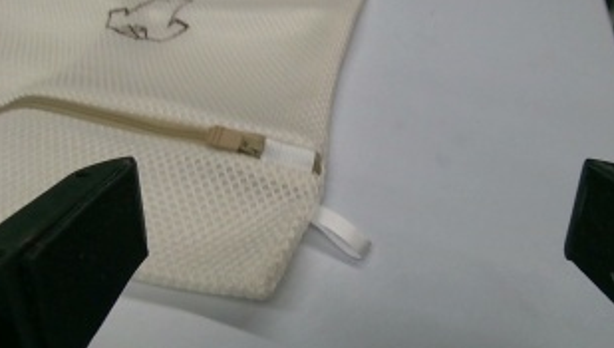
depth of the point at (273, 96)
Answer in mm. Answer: around 261 mm
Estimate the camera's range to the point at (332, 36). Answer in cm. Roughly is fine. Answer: around 30 cm
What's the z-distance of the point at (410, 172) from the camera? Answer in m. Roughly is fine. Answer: around 0.22 m
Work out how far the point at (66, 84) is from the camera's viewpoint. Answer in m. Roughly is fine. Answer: around 0.26 m
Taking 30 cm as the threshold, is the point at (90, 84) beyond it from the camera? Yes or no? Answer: no
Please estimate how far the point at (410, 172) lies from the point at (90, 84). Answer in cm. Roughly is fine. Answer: around 19 cm
